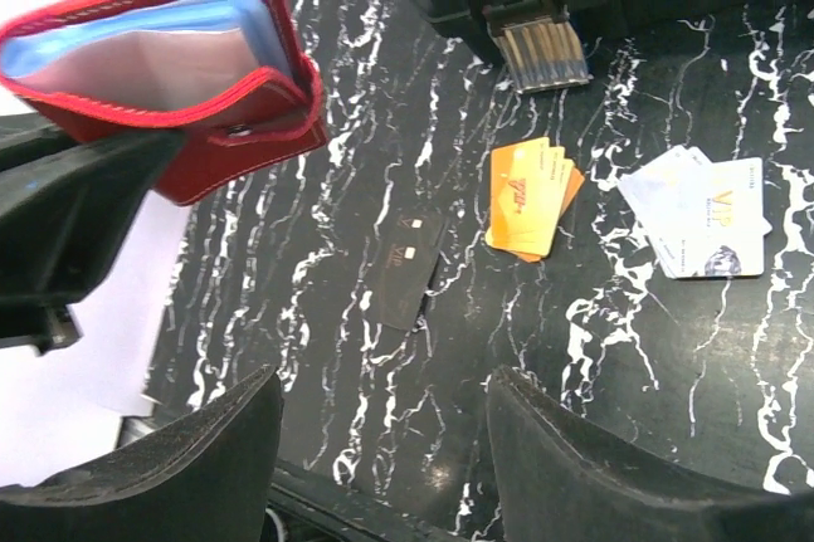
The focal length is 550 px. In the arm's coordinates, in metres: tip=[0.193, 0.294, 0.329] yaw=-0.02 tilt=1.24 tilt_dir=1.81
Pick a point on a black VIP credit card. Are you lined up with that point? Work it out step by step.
Black VIP credit card: at (401, 271)
Spot straight below the gripper: (634, 428)
Gap right in the picture ~ -0.196 m
Gap up in the picture ~ 0.161 m
Picture right, in the arm's axes = (cos(yaw), sin(yaw)) = (cos(-0.02), sin(-0.02)) = (1.000, -0.020)
Picture up, in the arm's axes = (-sin(yaw), cos(yaw)) = (0.020, 1.000)
Move = gap right * picture right + gap up * picture up = -0.196 * (1.000, -0.020) + 0.161 * (0.020, 1.000) = (-0.193, 0.165) m
Goal = tip + move = (0.193, 0.294) + (-0.193, 0.165) = (0.000, 0.459) m
Length of the move = sqrt((-0.193)**2 + 0.165**2) = 0.254 m
Lined up (within 0.02 m)? 0.254 >= 0.02, so no
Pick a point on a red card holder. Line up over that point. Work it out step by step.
Red card holder: at (253, 126)
Spot straight below the gripper: (634, 428)
Gap right in the picture ~ -0.056 m
Gap up in the picture ~ 0.099 m
Picture right, in the arm's axes = (cos(yaw), sin(yaw)) = (cos(-0.02), sin(-0.02)) = (1.000, -0.020)
Picture up, in the arm's axes = (-sin(yaw), cos(yaw)) = (0.020, 1.000)
Move = gap right * picture right + gap up * picture up = -0.056 * (1.000, -0.020) + 0.099 * (0.020, 1.000) = (-0.054, 0.100) m
Goal = tip + move = (0.193, 0.294) + (-0.054, 0.100) = (0.139, 0.394) m
Length of the move = sqrt((-0.054)**2 + 0.100**2) = 0.114 m
Lined up before moving (within 0.02 m)? 0.114 >= 0.02, so no
